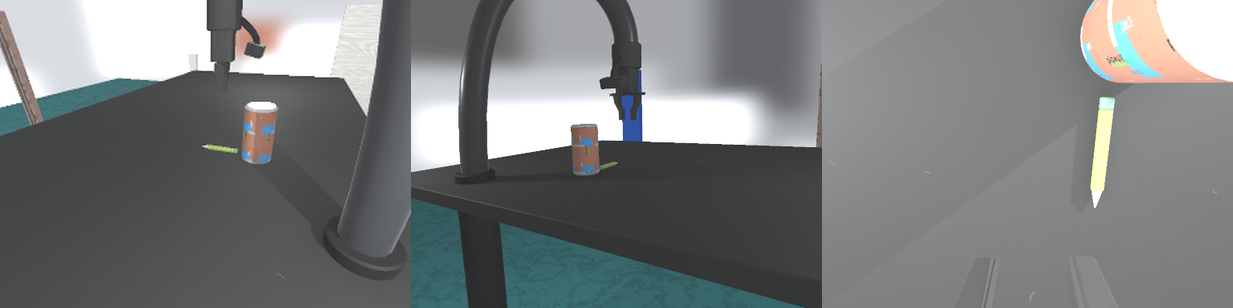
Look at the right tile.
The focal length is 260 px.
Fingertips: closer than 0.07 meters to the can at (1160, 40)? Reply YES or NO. NO
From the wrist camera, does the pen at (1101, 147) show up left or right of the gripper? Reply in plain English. Confirmed: right.
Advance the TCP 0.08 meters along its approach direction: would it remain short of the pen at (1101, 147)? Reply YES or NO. YES
